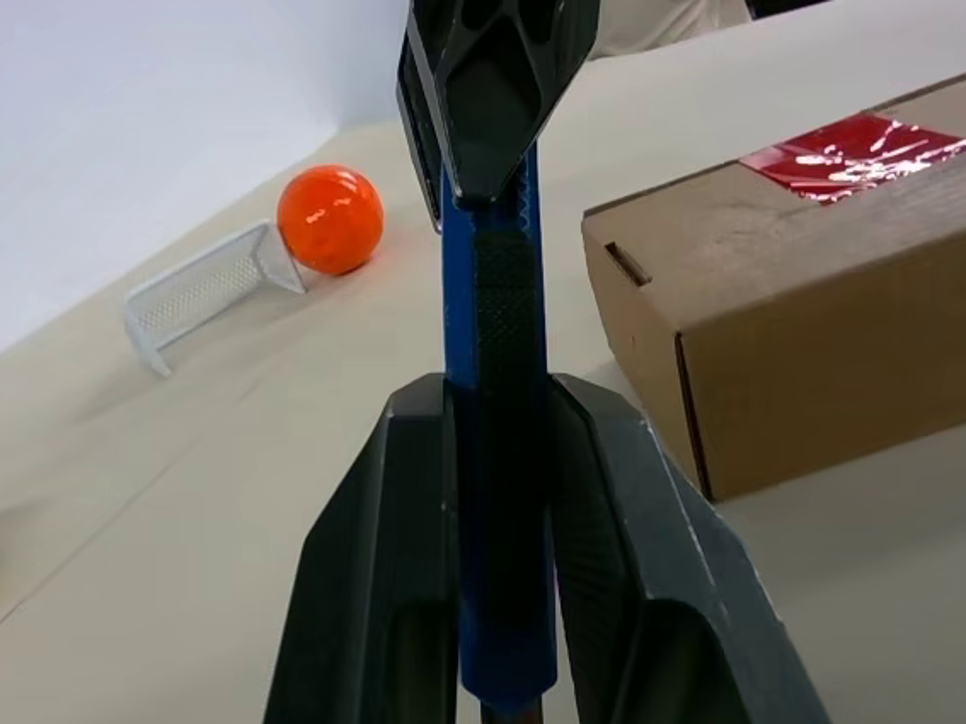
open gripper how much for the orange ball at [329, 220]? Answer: 68 millimetres.
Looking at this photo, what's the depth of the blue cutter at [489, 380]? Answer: 85 millimetres.
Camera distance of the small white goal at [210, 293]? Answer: 434 millimetres.
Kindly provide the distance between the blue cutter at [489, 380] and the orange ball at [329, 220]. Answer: 356 millimetres.
